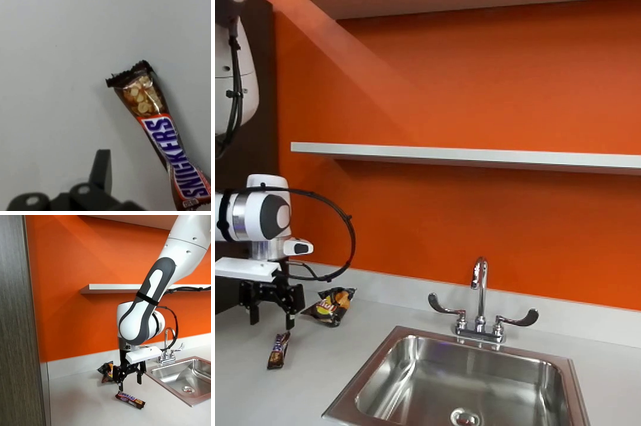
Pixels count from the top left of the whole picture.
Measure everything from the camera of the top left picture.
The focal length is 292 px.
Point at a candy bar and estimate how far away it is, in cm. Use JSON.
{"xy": [166, 141], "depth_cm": 21.0}
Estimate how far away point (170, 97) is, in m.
0.232
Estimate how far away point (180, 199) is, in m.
0.228
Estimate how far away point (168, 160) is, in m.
0.221
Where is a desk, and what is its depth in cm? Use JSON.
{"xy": [12, 106], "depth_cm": 23.7}
